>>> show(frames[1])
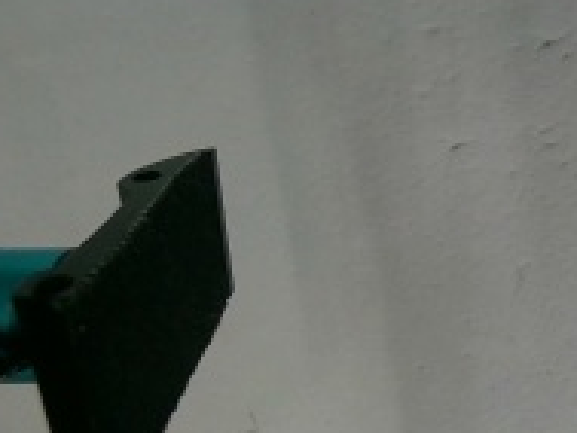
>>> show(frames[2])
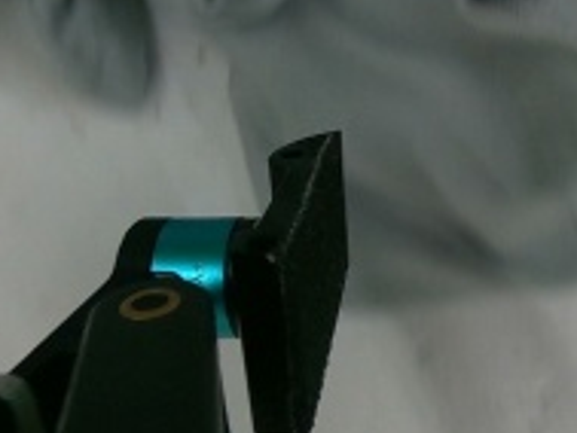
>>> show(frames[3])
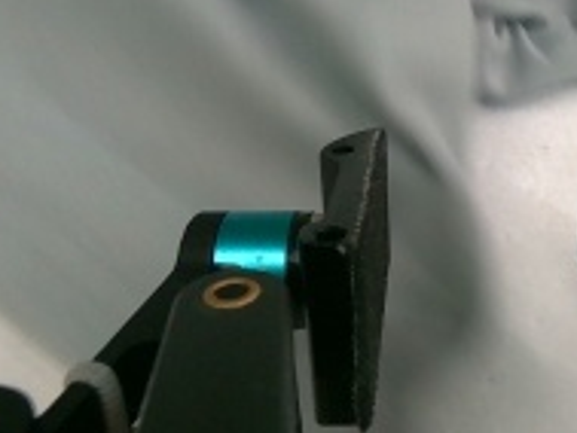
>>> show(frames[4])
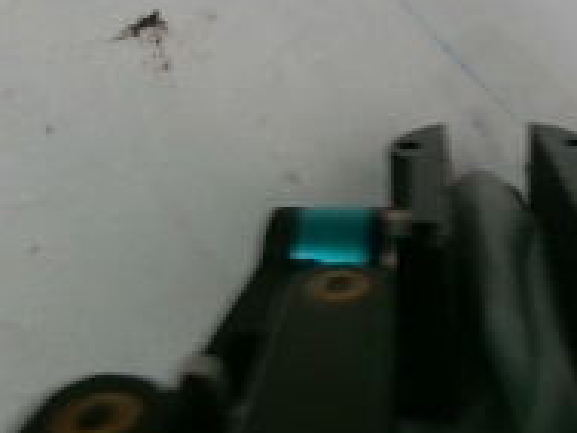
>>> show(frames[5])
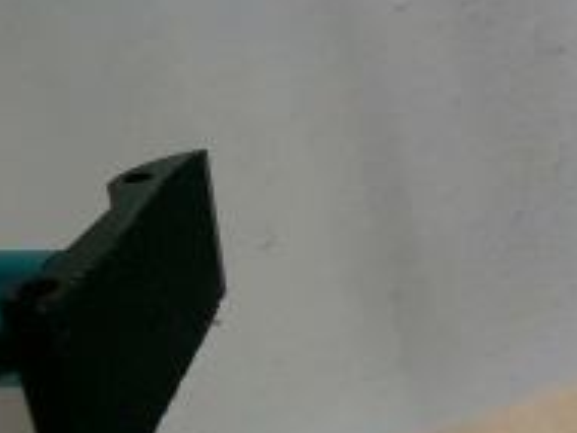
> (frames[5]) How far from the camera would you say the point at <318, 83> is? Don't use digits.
twenty-four centimetres
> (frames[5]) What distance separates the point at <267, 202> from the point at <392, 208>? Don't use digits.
five centimetres
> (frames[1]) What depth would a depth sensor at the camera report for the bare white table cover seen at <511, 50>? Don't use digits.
fifteen centimetres
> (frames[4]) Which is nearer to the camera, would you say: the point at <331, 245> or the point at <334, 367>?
the point at <334, 367>
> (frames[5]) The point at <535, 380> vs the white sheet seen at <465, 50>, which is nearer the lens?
the white sheet seen at <465, 50>
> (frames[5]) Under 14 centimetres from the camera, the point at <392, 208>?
nope
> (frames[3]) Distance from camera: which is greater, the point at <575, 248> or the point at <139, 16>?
the point at <139, 16>
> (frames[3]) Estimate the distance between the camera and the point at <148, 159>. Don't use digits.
fifteen centimetres
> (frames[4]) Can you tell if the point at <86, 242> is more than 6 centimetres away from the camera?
yep
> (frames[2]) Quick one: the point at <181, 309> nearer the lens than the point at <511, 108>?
yep
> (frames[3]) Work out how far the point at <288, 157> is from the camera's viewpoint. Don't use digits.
fifteen centimetres
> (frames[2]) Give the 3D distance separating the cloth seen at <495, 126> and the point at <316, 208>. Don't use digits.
six centimetres
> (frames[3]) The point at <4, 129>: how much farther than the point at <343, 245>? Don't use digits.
eight centimetres
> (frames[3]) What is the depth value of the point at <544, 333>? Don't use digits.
twelve centimetres
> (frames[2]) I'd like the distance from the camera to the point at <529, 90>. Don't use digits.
twelve centimetres
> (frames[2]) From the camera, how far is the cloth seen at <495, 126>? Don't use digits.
thirteen centimetres
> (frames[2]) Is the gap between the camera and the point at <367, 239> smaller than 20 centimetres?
yep
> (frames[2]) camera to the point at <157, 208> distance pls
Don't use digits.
fifteen centimetres
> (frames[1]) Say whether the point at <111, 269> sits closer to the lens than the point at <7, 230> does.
yep
